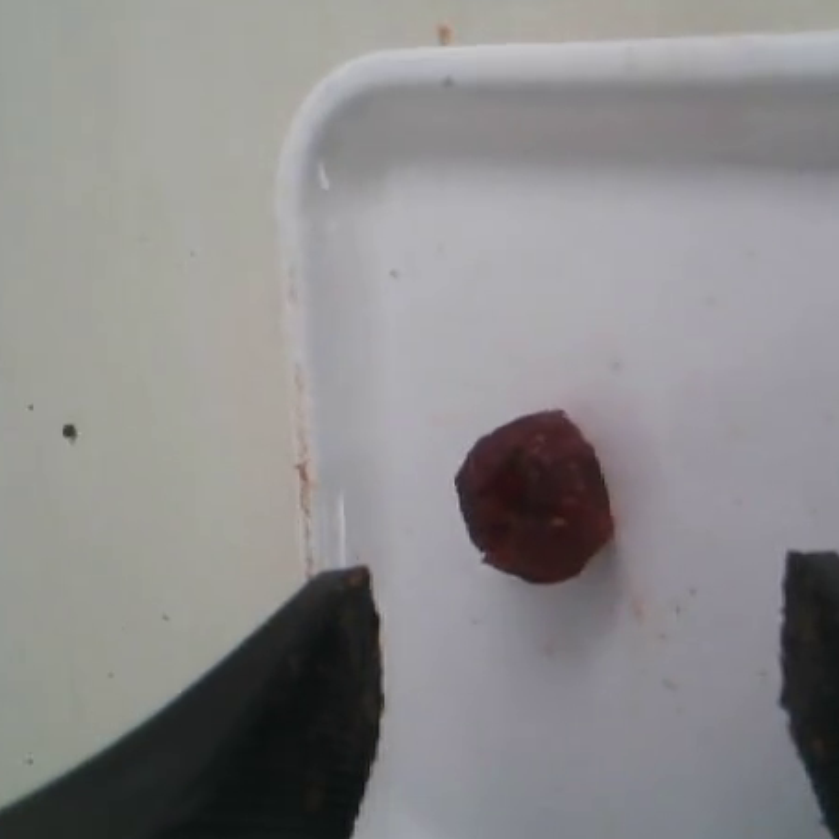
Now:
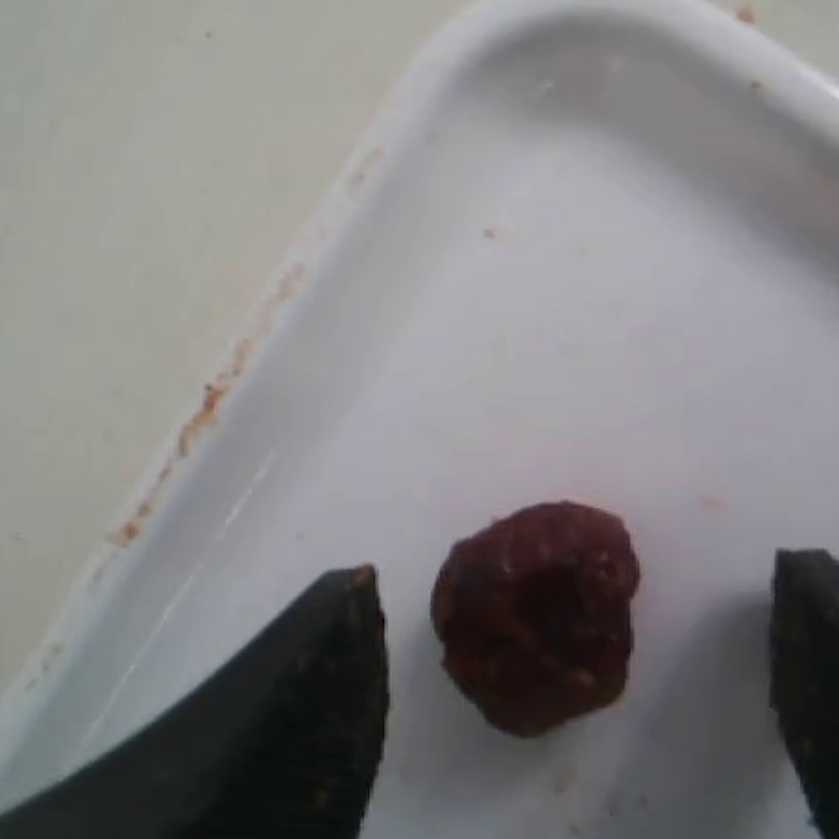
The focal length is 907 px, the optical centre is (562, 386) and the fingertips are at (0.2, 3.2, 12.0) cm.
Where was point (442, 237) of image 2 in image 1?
[367, 295]
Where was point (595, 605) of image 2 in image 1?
[538, 474]
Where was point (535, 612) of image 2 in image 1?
[512, 499]
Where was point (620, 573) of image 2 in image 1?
[560, 444]
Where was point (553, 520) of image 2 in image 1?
[499, 435]
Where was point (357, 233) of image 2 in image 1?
[313, 325]
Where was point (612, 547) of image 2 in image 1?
[547, 431]
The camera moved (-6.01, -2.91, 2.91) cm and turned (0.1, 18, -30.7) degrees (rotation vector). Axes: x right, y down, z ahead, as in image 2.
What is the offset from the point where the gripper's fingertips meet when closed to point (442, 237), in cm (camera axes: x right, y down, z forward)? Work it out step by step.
In image 1: (367, 295)
Lens distortion: small
Without the rotation = (367, 295) rotated by (-0.1, -18, 30.7) degrees = (138, 109)
Parallax in x = 138 - 442 = -304 px
Pixels from centre = 138 - 562 = -424 px
Depth = (focal length * move right - pixels from centre * move ahead) / parallax = (907 * (-6.01) - (-424) * 2.91) / (-304) = (-5451.07 - (-1233.84)) / (-304) = -4217.23 / (-304) = 13.9 cm
Right of the camera = (x - centre x) * depth / focal length = (442 - 562) * 13.9 / 907 = -1.8 cm
Down from the camera = (y - centre y) * depth / focal length = (237 - 386) * 13.9 / 907 = -2.3 cm
Offset = (right, down, depth) - fingertips = (-1.8, -2.3, 13.9) - (0.2, 3.2, 12.0) = (-2.0, -5.5, 1.9) cm
If I closed now, would that point be between the fingertips? no
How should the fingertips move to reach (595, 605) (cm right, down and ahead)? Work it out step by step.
In image 1: (538, 474)
Lens distortion: small
Without the rotation = (538, 474) rotated by (-0.1, -18, 30.7) degrees = (208, 377)
Parallax in x = 208 - 595 = -387 px
Pixels from centre = 208 - 562 = -354 px
Depth = (focal length * move right - pixels from centre * move ahead) / parallax = (907 * (-6.01) - (-354) * 2.91) / (-387) = (-5451.07 - (-1030.14)) / (-387) = -4420.93 / (-387) = 11.4 cm
Right of the camera = (x - centre x) * depth / focal length = (595 - 562) * 11.4 / 907 = 0.4 cm
Down from the camera = (y - centre y) * depth / focal length = (605 - 386) * 11.4 / 907 = 2.8 cm
Offset = (right, down, depth) - fingertips = (0.4, 2.8, 11.4) - (0.2, 3.2, 12.0) = (0.2, -0.4, -0.6) cm
If I closed now, would that point be between the fingertips? yes
